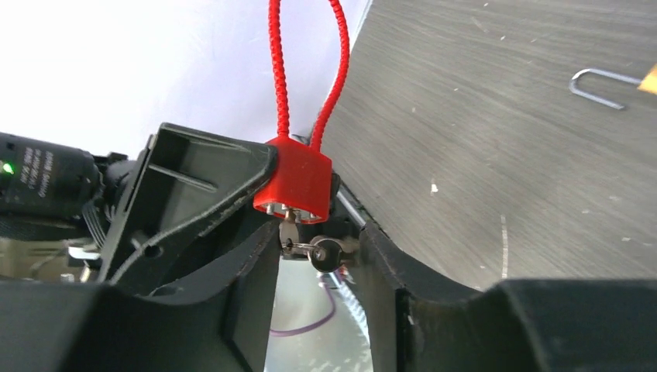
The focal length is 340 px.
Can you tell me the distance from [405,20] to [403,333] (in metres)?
0.54

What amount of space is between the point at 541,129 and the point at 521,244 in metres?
0.12

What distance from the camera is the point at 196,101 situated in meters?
0.64

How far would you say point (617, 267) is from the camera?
26.8cm

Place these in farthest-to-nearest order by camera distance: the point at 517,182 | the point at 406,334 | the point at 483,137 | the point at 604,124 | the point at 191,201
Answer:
the point at 483,137
the point at 517,182
the point at 604,124
the point at 191,201
the point at 406,334

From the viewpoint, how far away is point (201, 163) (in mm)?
166

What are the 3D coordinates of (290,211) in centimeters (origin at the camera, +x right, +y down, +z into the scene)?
(-1.4, 0.9, 14.4)

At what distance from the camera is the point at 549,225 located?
313 millimetres

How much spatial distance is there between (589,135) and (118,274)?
1.219 ft

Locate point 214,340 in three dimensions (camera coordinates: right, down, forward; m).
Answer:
(-0.021, 0.029, 0.064)

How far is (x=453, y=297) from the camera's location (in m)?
0.07

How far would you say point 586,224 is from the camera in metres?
0.29

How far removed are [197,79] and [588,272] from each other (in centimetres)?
63.2

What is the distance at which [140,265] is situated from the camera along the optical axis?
16.1 cm

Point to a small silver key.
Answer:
(289,231)

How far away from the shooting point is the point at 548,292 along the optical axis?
0.112ft

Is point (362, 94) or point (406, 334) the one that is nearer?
point (406, 334)

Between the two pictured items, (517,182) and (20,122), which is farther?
(20,122)
